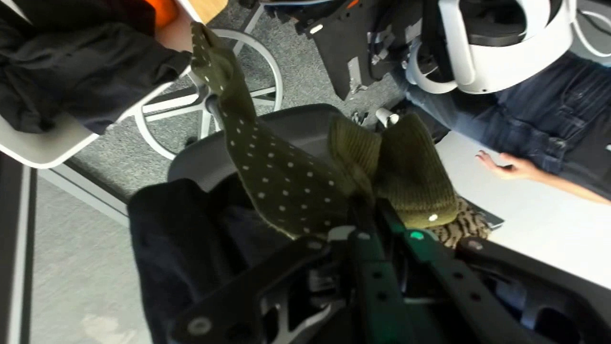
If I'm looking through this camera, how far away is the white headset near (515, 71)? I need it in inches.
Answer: Estimated at 19.1 in.
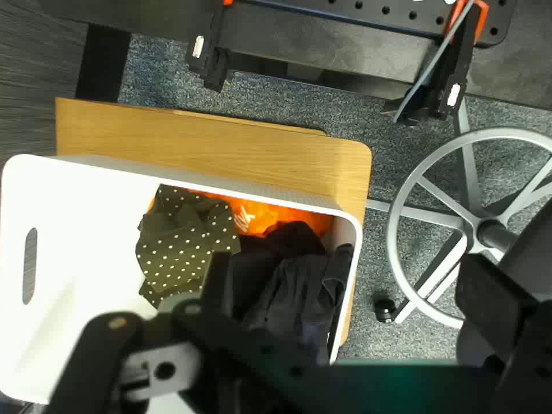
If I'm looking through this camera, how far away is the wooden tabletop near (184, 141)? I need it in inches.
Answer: Estimated at 22.8 in.
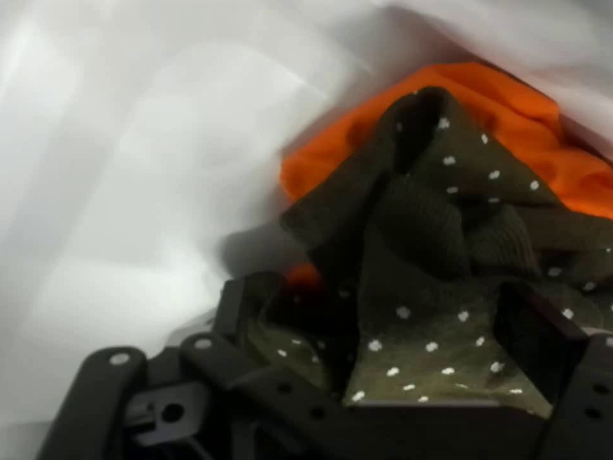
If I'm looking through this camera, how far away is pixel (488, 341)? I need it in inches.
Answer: Estimated at 6.1 in.
